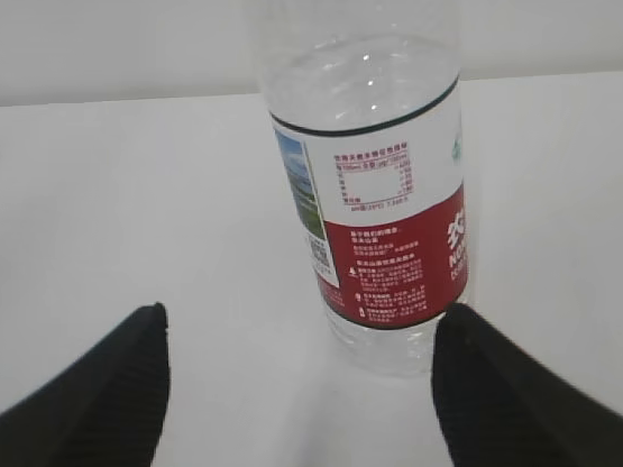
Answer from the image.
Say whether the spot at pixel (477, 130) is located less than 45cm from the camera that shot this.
Yes

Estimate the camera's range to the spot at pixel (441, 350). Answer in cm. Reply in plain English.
The spot at pixel (441, 350) lies at roughly 11.1cm from the camera.

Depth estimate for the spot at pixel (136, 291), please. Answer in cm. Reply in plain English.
The spot at pixel (136, 291) appears at a camera distance of 31.1cm.

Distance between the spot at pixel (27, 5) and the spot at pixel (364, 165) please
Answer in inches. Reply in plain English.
From the spot at pixel (27, 5) to the spot at pixel (364, 165) it is 17.7in.

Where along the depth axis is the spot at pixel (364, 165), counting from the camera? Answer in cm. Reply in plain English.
The estimated depth of the spot at pixel (364, 165) from the camera is 16.5cm.

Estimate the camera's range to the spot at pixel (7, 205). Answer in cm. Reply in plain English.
Looking through the camera, the spot at pixel (7, 205) is about 40.9cm away.

